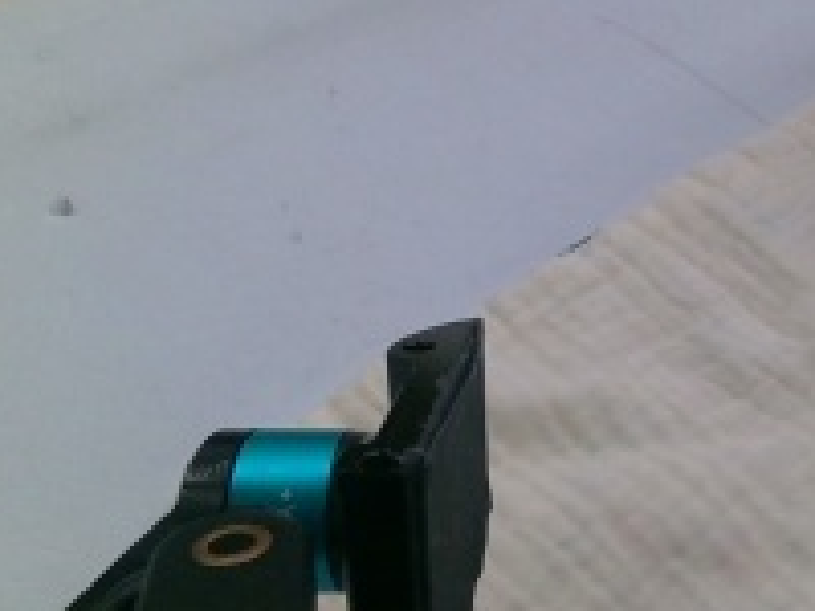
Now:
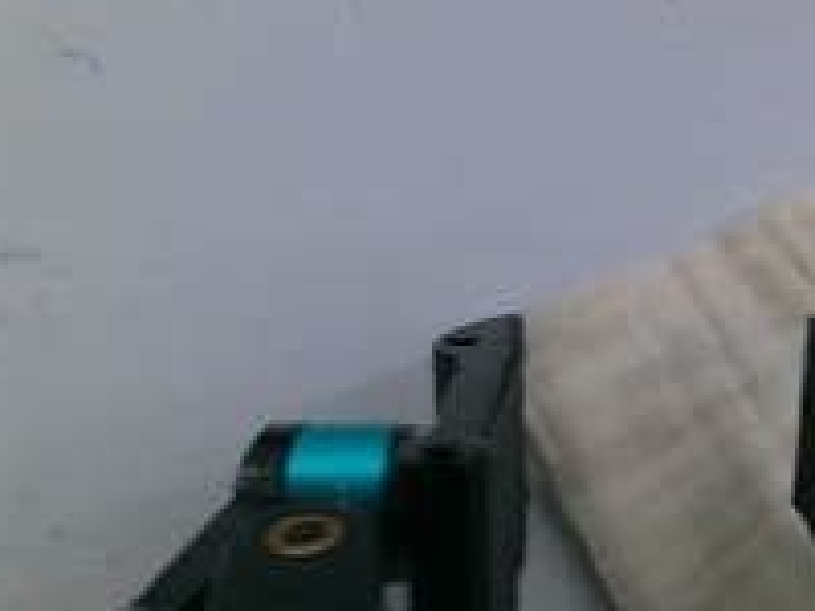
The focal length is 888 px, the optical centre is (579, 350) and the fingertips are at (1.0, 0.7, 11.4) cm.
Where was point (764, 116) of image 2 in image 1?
[362, 311]
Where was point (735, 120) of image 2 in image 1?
[343, 318]
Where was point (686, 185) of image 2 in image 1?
[312, 370]
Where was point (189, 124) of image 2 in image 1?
out of view
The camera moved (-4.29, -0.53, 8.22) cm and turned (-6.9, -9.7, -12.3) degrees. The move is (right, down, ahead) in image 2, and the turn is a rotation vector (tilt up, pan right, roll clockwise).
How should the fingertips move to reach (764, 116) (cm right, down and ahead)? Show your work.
Same point in image 1: (362, 311)
Lens distortion: small
Without the rotation = (362, 311) rotated by (6.9, 9.7, 12.3) degrees = (538, 177)
Parallax in x = 538 - 764 = -226 px
Pixels from centre = 538 - 579 = -41 px
Depth = (focal length * move right - pixels from centre * move ahead) / parallax = (888 * (-4.29) - (-41) * 8.22) / (-226) = (-3809.52 - (-337.02)) / (-226) = -3472.5 / (-226) = 15.4 cm
Right of the camera = (x - centre x) * depth / focal length = (764 - 579) * 15.4 / 888 = 3.2 cm
Down from the camera = (y - centre y) * depth / focal length = (116 - 350) * 15.4 / 888 = -4.1 cm
From the fingertips = (right, down, depth) - fingertips = (3.2, -4.1, 15.4) - (1.0, 0.7, 11.4) = (2.2, -4.8, 4.0) cm
Would closing now pinch that exact spot? no
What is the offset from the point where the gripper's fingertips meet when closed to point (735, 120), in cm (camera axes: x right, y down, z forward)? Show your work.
Same point in image 1: (343, 318)
Lens distortion: small
Without the rotation = (343, 318) rotated by (6.9, 9.7, 12.3) degrees = (519, 180)
Parallax in x = 519 - 735 = -216 px
Pixels from centre = 519 - 579 = -60 px
Depth = (focal length * move right - pixels from centre * move ahead) / parallax = (888 * (-4.29) - (-60) * 8.22) / (-216) = (-3809.52 - (-493.2)) / (-216) = -3316.32 / (-216) = 15.4 cm
Right of the camera = (x - centre x) * depth / focal length = (735 - 579) * 15.4 / 888 = 2.7 cm
Down from the camera = (y - centre y) * depth / focal length = (120 - 350) * 15.4 / 888 = -4.0 cm
From the fingertips = (right, down, depth) - fingertips = (2.7, -4.0, 15.4) - (1.0, 0.7, 11.4) = (1.7, -4.7, 4.0) cm
Would closing now pinch that exact spot? no
